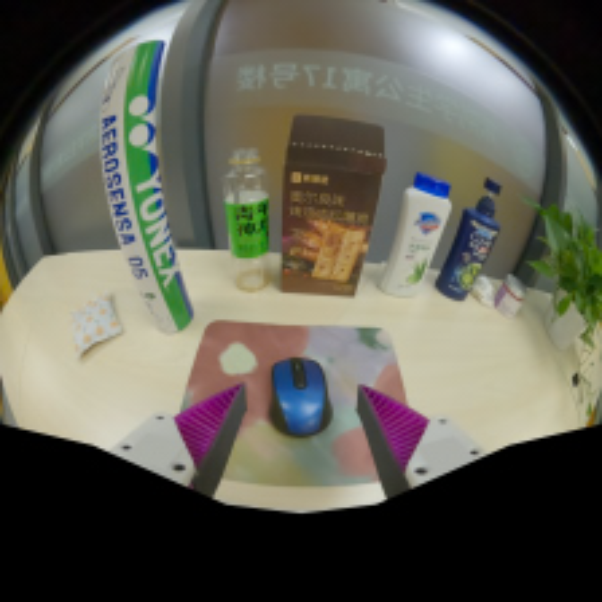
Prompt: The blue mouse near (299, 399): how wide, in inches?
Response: Close to 2 inches.

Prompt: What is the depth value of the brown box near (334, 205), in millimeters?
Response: Roughly 270 millimeters from the viewpoint.

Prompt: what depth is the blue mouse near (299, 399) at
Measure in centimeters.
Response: The camera is 20 centimeters from the blue mouse near (299, 399).

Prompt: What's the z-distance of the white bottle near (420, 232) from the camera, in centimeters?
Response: I'd say 30 centimeters.

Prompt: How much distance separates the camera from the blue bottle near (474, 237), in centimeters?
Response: The depth is 30 centimeters.

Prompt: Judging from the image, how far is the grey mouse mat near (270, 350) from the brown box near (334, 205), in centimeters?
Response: About 20 centimeters.

